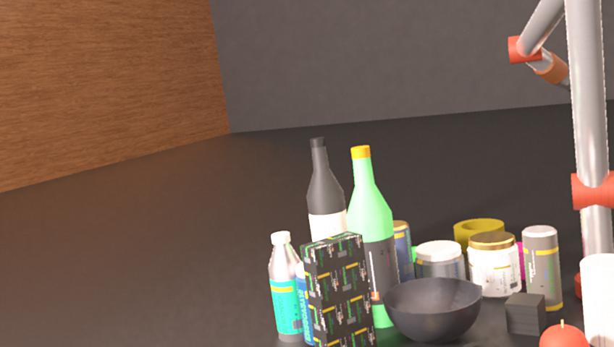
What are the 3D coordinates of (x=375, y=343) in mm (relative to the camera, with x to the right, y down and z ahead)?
(104, 257, 959)

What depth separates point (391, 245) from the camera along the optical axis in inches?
41.18

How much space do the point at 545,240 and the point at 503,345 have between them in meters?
0.182

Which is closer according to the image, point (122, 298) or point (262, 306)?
point (262, 306)

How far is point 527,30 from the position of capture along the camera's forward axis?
1197 millimetres

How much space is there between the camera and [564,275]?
3.843 ft

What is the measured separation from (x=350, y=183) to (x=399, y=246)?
1.151 meters

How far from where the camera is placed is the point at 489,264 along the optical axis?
1093 mm

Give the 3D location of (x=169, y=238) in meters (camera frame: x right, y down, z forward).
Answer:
(-0.413, 0.196, 1.898)

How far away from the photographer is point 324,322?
0.905m

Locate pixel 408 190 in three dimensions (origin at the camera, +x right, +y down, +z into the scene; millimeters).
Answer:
(334, 56, 2094)

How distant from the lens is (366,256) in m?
1.039

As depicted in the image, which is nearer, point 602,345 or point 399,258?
point 602,345

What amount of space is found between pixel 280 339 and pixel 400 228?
0.311m

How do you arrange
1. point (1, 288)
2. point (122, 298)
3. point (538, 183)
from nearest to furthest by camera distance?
point (122, 298) → point (1, 288) → point (538, 183)

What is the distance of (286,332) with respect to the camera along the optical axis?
1049 mm

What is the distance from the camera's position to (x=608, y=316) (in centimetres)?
86.0

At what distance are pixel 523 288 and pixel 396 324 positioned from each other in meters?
0.308

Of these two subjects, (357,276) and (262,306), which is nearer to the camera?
(357,276)

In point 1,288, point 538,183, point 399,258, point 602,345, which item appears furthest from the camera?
point 538,183

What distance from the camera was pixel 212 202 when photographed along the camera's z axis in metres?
2.370

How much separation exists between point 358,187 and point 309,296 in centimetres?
21.3

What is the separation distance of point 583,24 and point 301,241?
3.134ft
